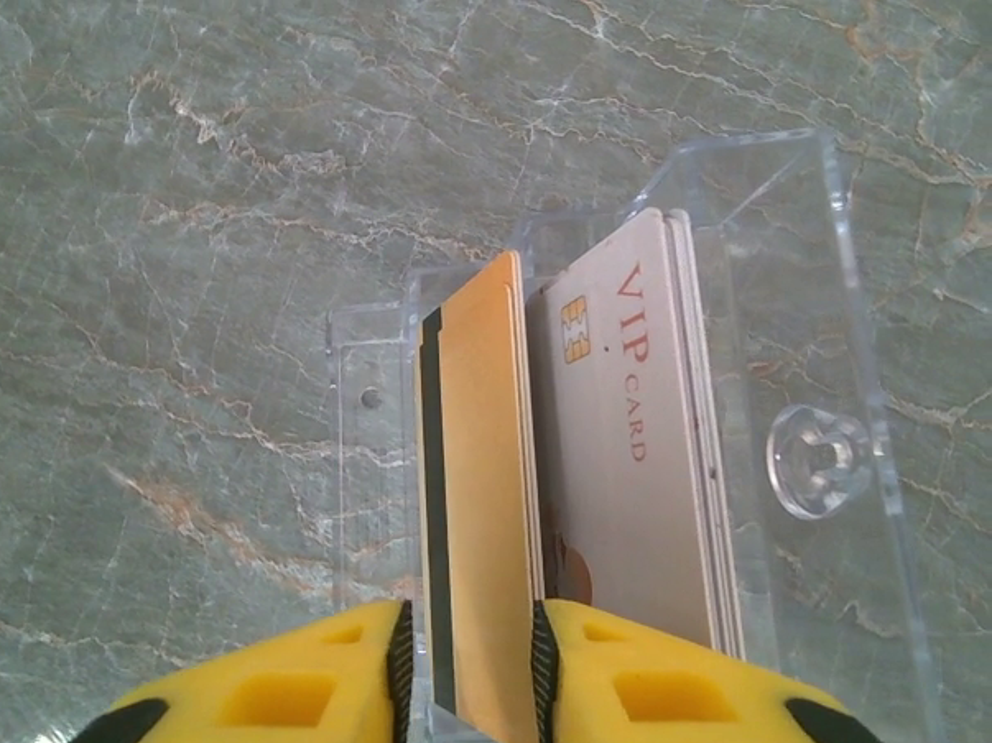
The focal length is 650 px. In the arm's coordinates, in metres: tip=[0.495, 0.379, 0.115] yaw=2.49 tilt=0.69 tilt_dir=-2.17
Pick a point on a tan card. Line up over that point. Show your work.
Tan card: pixel (491, 493)
Spot straight below the gripper: (480, 611)
Gap right in the image ≈ 0.002 m
Gap up in the image ≈ 0.022 m
Image right, in the arm's axes = (cos(yaw), sin(yaw)) = (cos(2.49), sin(2.49)) = (-0.795, 0.606)
Image up, in the arm's axes = (-sin(yaw), cos(yaw)) = (-0.606, -0.795)
Move = gap right × image right + gap up × image up = 0.002 × (-0.795, 0.606) + 0.022 × (-0.606, -0.795) = (-0.015, -0.016) m
New position = tip + move = (0.495, 0.379) + (-0.015, -0.016) = (0.480, 0.363) m
Distance to move = √((-0.015)² + (-0.016)²) = 0.022 m
Already lined up (within 0.02 m)? 0.022 ≥ 0.02, so no
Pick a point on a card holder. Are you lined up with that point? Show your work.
Card holder: pixel (828, 295)
Spot straight below the gripper: (480, 611)
Gap right in the image ≈ 0.105 m
Gap up in the image ≈ 0.085 m
Image right, in the arm's axes = (cos(yaw), sin(yaw)) = (cos(2.49), sin(2.49)) = (-0.795, 0.606)
Image up, in the arm's axes = (-sin(yaw), cos(yaw)) = (-0.606, -0.795)
Move = gap right × image right + gap up × image up = 0.105 × (-0.795, 0.606) + 0.085 × (-0.606, -0.795) = (-0.135, -0.004) m
New position = tip + move = (0.495, 0.379) + (-0.135, -0.004) = (0.360, 0.375) m
Distance to move = √((-0.135)² + (-0.004)²) = 0.135 m
Lined up (within 0.02 m)? 0.135 ≥ 0.02, so no
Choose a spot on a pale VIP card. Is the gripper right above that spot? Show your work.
Pale VIP card: pixel (622, 444)
Spot straight below the gripper: (480, 611)
Gap right in the image ≈ 0.024 m
Gap up in the image ≈ 0.027 m
Image right, in the arm's axes = (cos(yaw), sin(yaw)) = (cos(2.49), sin(2.49)) = (-0.795, 0.606)
Image up, in the arm's axes = (-sin(yaw), cos(yaw)) = (-0.606, -0.795)
Move = gap right × image right + gap up × image up = 0.024 × (-0.795, 0.606) + 0.027 × (-0.606, -0.795) = (-0.035, -0.007) m
New position = tip + move = (0.495, 0.379) + (-0.035, -0.007) = (0.460, 0.372) m
Distance to move = √((-0.035)² + (-0.007)²) = 0.036 m
Lined up (within 0.02 m)? 0.036 ≥ 0.02, so no
